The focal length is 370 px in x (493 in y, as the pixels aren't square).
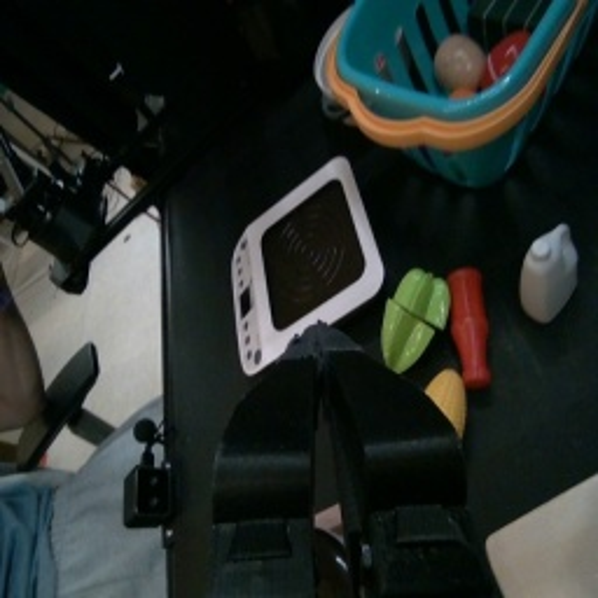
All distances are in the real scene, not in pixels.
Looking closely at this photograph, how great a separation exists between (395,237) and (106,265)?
211.3 cm

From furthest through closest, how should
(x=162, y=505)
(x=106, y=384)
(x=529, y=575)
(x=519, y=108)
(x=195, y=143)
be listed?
(x=106, y=384) > (x=195, y=143) > (x=162, y=505) > (x=519, y=108) > (x=529, y=575)

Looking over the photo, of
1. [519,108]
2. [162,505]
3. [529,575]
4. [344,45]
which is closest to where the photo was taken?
[529,575]

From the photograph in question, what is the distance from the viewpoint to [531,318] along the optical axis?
0.306 m

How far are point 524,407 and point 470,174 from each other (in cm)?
16.5

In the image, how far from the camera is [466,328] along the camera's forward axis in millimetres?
306

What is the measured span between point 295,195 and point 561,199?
0.277 metres

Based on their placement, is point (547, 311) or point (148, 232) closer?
point (547, 311)

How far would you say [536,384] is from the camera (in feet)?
0.949

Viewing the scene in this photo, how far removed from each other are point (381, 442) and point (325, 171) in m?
0.394

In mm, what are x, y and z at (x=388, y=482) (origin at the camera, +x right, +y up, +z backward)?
(17, -27, -71)

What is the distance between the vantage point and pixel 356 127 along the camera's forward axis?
488mm

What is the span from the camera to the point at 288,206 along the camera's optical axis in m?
0.458

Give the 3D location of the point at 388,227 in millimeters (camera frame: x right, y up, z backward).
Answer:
(97, 58, -409)

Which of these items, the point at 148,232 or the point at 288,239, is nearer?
the point at 288,239

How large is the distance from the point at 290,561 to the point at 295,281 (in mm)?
349

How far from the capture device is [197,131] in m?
0.681

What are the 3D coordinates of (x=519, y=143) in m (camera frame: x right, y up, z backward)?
(0.199, 0.105, -0.331)

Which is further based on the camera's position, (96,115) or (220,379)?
(96,115)

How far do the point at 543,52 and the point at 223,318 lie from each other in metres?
0.395

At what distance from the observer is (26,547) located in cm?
58.1

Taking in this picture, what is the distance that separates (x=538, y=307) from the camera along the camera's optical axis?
0.944 feet

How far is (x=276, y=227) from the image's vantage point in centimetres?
45.5
